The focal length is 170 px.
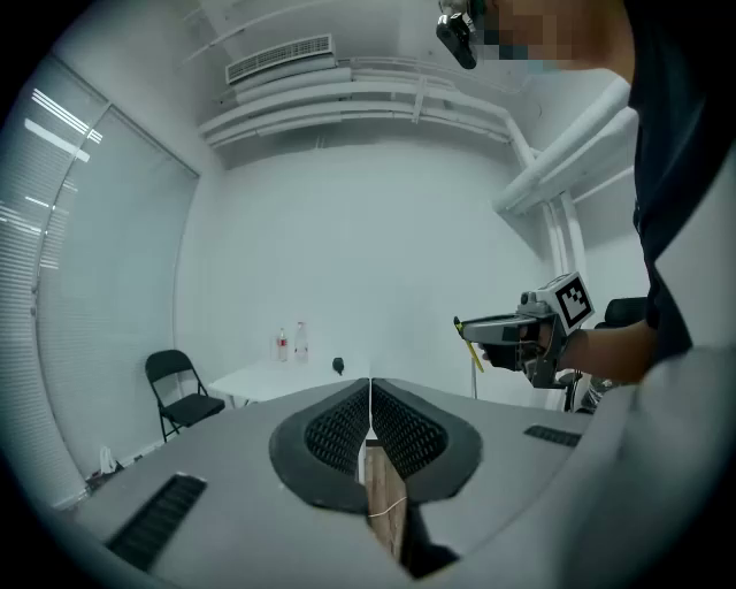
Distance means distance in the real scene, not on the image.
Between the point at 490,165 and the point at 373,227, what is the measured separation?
1.63m

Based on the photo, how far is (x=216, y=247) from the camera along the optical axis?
1.35 metres

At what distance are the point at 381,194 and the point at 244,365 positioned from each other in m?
1.90

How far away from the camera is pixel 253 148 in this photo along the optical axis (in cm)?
149.4

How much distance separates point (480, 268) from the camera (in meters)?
1.33

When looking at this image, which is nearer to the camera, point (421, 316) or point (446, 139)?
point (421, 316)

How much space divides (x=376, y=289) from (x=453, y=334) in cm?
70.7

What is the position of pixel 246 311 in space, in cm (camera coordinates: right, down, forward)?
(-104.1, 15.1, 129.0)

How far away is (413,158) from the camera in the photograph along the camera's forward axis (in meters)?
1.45

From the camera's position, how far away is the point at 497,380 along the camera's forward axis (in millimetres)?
1221

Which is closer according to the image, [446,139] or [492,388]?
[492,388]

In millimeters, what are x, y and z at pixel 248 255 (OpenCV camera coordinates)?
(-1069, -333, 1343)

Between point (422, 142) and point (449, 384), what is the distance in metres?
2.39

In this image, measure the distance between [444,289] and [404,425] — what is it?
1.38 meters

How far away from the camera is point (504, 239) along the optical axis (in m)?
1.36

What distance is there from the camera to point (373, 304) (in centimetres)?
129.7

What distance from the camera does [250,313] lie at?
1288 mm

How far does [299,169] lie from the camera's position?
4.706 feet

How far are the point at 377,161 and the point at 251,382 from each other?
6.613 ft

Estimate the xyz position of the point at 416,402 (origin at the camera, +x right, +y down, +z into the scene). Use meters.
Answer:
(0.021, 0.048, 0.068)
